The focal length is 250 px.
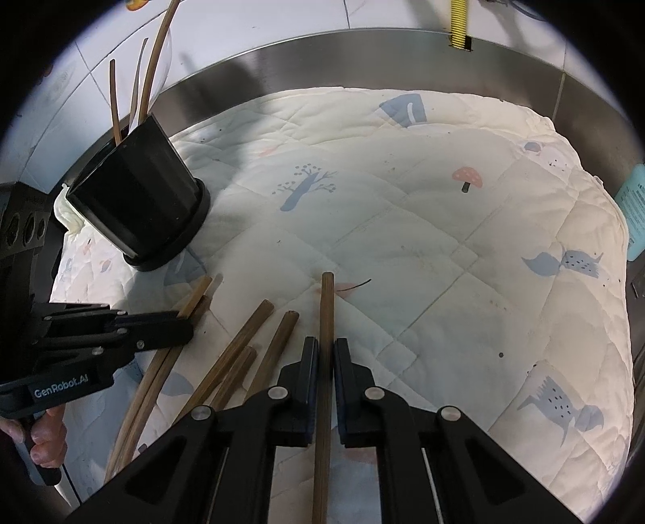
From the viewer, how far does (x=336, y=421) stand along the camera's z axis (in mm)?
110

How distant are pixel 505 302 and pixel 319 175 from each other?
6.66 inches

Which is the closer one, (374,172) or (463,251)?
(463,251)

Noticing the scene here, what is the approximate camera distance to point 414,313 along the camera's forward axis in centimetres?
12.9

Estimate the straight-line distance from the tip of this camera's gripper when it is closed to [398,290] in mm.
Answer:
51

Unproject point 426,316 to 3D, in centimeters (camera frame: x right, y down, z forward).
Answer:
(5.7, 2.1, 12.6)

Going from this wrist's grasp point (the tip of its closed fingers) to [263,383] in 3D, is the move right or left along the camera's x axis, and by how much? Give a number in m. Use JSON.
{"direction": "left", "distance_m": 0.034}

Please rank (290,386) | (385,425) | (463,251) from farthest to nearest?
(463,251)
(290,386)
(385,425)

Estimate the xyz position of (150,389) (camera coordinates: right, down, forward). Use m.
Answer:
(-0.116, 0.075, 0.124)

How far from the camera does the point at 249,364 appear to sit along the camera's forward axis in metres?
0.131

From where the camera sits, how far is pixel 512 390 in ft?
0.307

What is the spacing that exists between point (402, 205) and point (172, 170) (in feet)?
0.604

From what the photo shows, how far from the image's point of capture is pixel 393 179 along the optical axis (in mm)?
178

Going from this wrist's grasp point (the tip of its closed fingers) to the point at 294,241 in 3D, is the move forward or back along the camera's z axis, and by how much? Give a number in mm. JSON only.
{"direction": "forward", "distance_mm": 39}

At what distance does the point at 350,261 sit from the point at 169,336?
4.89 inches

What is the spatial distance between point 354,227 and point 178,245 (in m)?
0.148

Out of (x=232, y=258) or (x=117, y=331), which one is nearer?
(x=117, y=331)

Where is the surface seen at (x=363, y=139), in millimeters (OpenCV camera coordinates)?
(39, -133, 209)

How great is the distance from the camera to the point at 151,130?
127 millimetres

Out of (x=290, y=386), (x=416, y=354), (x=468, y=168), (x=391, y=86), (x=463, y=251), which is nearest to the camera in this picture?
(x=290, y=386)

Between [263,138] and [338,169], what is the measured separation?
108 mm

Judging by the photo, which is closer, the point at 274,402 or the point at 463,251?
the point at 274,402

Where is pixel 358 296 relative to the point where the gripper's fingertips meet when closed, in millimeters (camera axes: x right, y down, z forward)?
(19, -26, 11)

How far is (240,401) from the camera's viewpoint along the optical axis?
0.395 ft

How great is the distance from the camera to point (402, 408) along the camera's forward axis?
0.225 feet

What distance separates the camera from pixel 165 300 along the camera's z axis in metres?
0.168

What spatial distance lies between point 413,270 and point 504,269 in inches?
2.51
